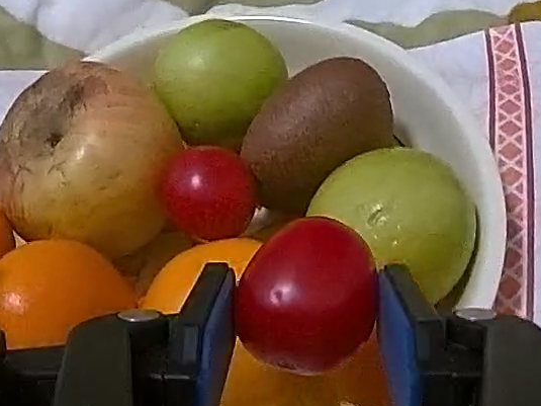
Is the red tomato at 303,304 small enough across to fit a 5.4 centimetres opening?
yes
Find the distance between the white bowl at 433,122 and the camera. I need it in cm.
approx. 28.2 centimetres
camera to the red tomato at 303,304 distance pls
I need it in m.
approx. 0.132 metres
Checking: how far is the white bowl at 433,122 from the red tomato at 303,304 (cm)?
approx. 16.0 centimetres
